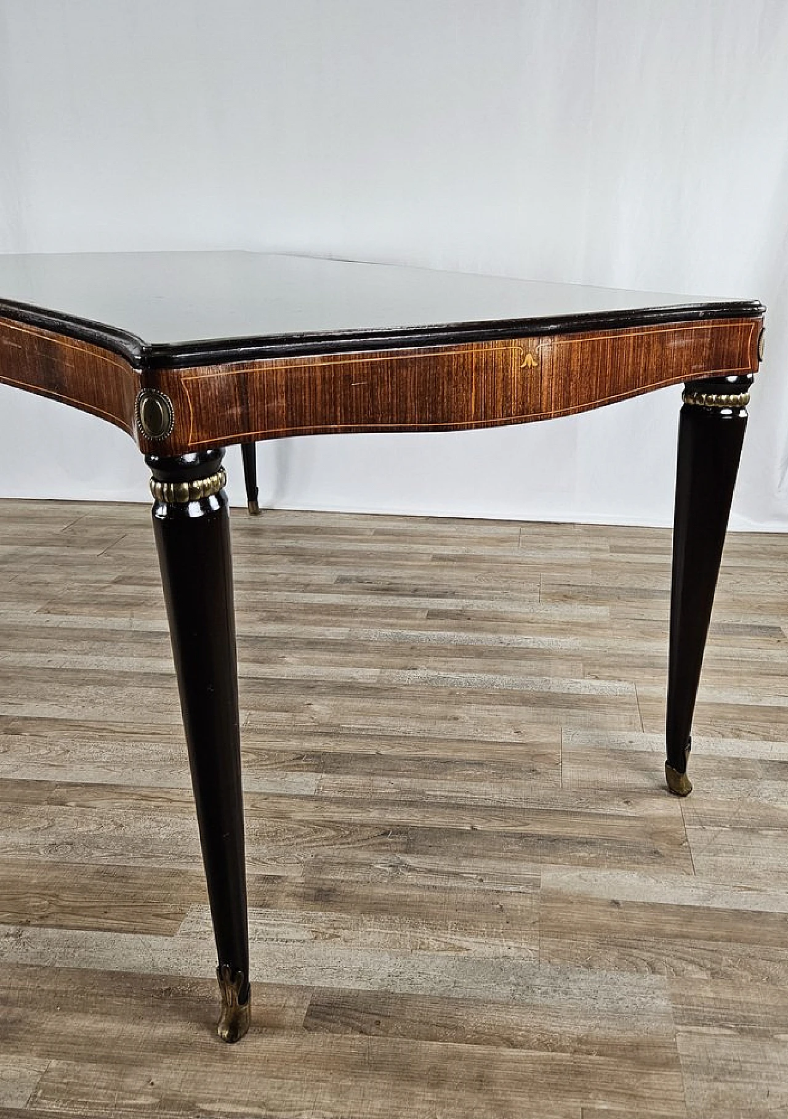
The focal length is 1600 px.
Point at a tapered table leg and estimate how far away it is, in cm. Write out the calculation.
Pixel: (209, 693)
Opposite edges: (187, 456), (236, 1037)
Size in pixels = √((236 - 187)² + (1037 - 456)²) = 583 px
True size ≈ 66.2 cm
Distance from the camera = focal length · true size / size in pixels = 1600 · 66.2 / 583 = 181.7 cm
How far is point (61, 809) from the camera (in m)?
2.448
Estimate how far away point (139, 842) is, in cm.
235.8
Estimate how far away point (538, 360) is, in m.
1.916
